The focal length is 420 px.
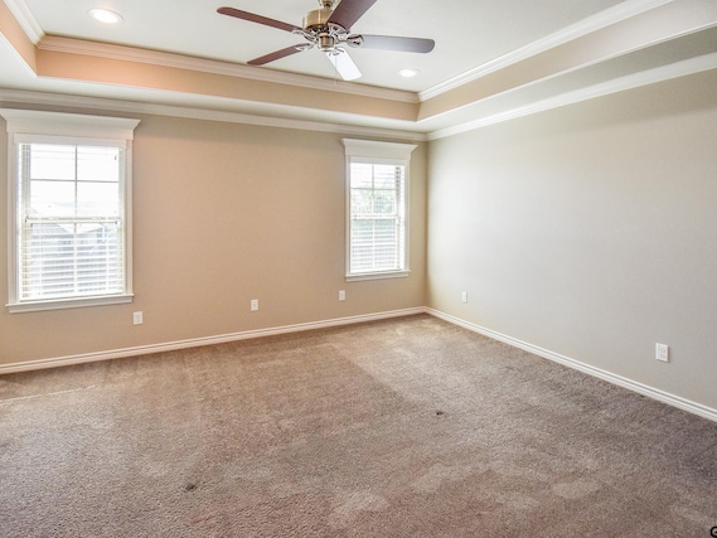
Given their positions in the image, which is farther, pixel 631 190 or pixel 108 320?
pixel 108 320

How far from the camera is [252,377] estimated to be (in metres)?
3.64

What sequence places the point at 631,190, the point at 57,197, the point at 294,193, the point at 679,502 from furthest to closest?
the point at 294,193
the point at 57,197
the point at 631,190
the point at 679,502

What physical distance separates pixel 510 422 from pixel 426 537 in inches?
48.8

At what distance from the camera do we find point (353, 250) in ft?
17.3

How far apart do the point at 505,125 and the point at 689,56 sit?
5.86 ft

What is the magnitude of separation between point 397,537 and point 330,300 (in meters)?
3.48

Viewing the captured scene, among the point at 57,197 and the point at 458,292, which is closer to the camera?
the point at 57,197

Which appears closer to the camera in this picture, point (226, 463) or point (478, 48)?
point (226, 463)

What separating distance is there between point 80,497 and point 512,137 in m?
4.42

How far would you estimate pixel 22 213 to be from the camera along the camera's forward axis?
12.2ft

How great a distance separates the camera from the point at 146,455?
247 centimetres

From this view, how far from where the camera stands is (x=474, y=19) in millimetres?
2855

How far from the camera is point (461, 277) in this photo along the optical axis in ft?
16.8

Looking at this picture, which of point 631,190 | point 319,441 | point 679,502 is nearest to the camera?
point 679,502

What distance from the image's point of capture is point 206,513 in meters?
1.97

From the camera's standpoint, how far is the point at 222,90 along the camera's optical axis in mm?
3834

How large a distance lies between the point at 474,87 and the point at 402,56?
33.3 inches

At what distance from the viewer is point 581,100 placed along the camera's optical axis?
355 centimetres

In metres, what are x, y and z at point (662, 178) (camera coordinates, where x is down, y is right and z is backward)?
(-0.66, 2.20, -3.00)

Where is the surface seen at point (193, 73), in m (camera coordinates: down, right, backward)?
(-1.69, -1.43, -3.70)

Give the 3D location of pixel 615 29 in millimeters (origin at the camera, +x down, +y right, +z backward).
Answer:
(-1561, 1678, -2711)

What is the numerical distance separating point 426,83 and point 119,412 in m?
3.96
